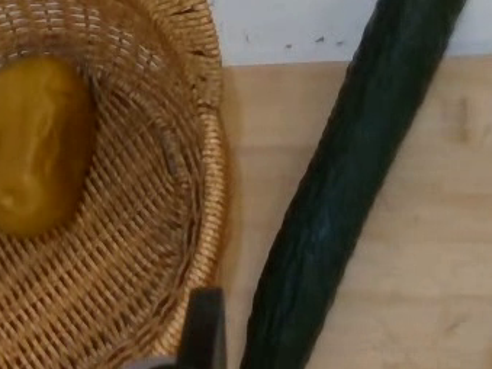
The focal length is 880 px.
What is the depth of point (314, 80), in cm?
45.5
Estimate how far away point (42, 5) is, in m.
0.48
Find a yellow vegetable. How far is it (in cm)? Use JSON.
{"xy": [26, 137], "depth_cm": 42.9}
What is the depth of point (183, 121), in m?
0.45
